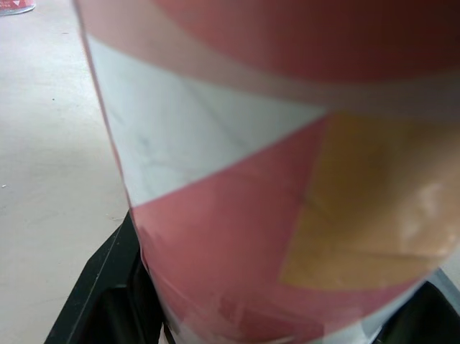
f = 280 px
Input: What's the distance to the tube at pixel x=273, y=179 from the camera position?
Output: 6 cm.
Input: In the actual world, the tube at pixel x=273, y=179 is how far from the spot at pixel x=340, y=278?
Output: 3 cm.
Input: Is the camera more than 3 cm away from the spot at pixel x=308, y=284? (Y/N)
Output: Y.
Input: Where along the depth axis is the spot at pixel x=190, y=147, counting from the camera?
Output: 6 cm.
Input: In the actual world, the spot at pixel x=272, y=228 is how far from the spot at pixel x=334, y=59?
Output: 4 cm.
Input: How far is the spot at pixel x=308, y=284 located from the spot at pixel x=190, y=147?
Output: 4 cm.
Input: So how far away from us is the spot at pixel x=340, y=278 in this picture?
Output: 6 cm.
